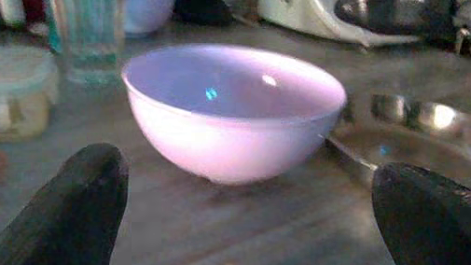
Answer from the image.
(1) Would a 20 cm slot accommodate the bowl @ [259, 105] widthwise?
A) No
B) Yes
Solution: B
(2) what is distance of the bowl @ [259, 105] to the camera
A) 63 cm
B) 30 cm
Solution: B
